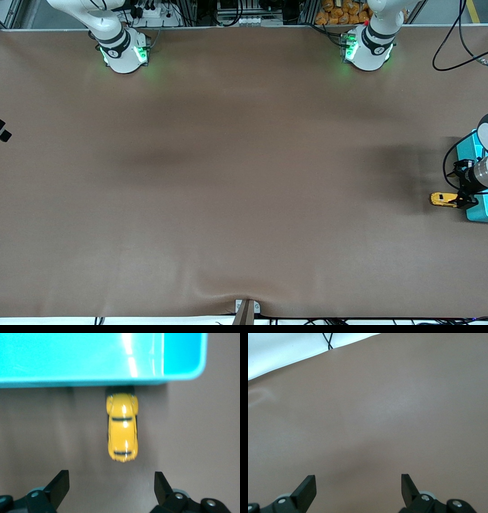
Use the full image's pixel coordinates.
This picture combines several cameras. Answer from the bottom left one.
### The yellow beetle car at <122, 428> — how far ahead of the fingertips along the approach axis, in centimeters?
5.3 centimeters

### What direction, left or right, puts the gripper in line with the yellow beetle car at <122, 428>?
right

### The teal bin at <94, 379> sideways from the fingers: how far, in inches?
left 0.6 inches

